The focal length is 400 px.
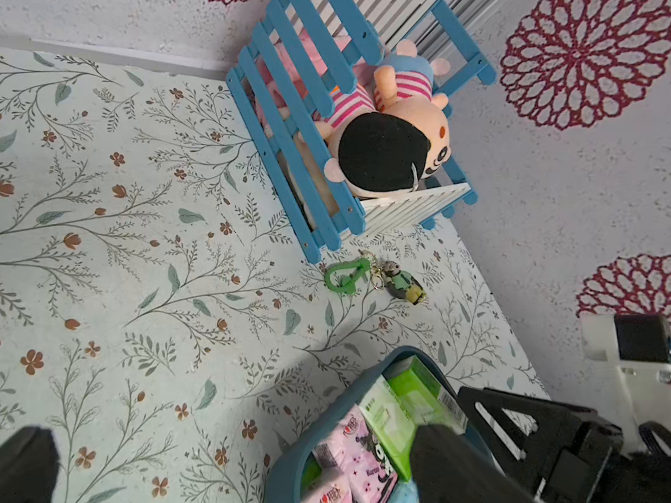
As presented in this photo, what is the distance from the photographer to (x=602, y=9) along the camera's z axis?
0.654 meters

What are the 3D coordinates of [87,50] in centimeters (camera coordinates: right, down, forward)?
(-32.3, -24.8, 44.9)

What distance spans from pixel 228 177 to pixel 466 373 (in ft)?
1.397

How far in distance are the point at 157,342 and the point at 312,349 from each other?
0.595ft

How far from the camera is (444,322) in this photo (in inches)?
25.71

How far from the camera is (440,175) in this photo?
703 mm

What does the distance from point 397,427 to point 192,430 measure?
0.195 metres

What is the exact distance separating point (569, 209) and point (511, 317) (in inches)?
7.70

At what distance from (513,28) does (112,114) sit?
0.662 metres

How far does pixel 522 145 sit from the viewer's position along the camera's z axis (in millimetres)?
748

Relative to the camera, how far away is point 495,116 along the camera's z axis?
0.769 meters

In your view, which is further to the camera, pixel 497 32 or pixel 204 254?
pixel 497 32

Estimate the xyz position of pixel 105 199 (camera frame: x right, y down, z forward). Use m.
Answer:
(-0.238, -0.050, 0.370)

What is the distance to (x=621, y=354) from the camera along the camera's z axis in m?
0.352

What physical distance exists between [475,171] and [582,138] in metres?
0.160

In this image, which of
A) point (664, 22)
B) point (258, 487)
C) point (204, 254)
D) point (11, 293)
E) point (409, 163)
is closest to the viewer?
point (11, 293)

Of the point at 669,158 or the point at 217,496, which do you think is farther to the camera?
the point at 669,158

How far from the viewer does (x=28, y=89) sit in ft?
1.181

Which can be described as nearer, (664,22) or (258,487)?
(258,487)

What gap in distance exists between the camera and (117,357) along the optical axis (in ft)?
1.059

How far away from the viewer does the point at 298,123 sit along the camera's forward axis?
0.495 m

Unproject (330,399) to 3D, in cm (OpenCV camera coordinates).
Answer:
(-1.2, 15.1, 45.8)

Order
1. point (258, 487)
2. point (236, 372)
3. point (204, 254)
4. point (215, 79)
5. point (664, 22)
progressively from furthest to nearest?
point (664, 22)
point (215, 79)
point (204, 254)
point (236, 372)
point (258, 487)
